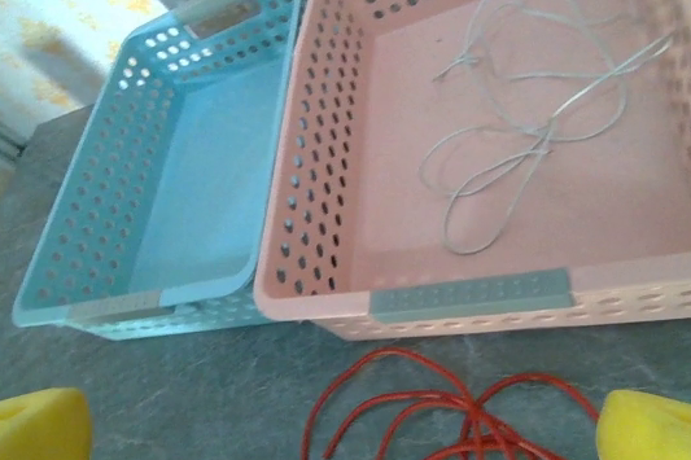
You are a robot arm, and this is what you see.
Which direction of camera yaw, left or right, would take the pink plastic basket near x=630, y=228 farther from the middle of the image?
Answer: left
Which image half, left or right, should the arm drop a lid in so it shares a side with the blue basket near x=147, y=253?
Answer: left
